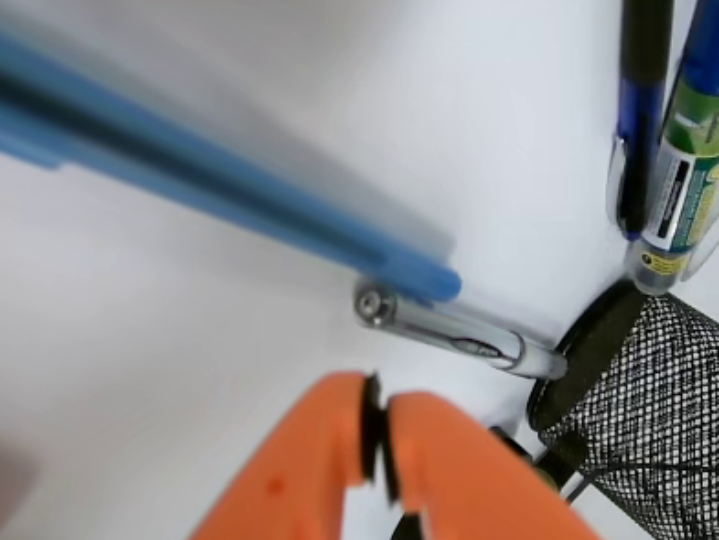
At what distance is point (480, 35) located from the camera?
0.331 feet

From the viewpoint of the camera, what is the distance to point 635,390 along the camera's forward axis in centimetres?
23.4

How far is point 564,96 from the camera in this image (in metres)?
0.13

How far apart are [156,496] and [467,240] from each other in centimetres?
7.6

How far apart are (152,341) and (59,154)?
1.29 inches

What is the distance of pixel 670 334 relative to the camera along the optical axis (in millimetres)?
233

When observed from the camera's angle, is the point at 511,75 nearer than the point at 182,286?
No

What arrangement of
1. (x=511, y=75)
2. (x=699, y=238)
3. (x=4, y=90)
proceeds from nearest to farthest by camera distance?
1. (x=4, y=90)
2. (x=511, y=75)
3. (x=699, y=238)

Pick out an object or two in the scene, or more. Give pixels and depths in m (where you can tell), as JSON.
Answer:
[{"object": "black mesh pen holder", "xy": [701, 436]}, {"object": "silver-and-black pen", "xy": [447, 328], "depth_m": 0.136}]

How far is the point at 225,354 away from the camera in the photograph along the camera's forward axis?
104mm

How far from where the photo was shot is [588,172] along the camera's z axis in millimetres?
162

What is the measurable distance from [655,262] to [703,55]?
0.283ft

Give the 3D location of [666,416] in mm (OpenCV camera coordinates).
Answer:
(116, 56, 226)

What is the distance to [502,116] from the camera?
11.8 centimetres

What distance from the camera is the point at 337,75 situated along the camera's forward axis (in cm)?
8.6

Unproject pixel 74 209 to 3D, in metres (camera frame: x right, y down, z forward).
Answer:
(-0.031, -0.007, 0.073)

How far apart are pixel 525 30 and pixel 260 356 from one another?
2.93 inches

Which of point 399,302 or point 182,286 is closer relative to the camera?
point 182,286
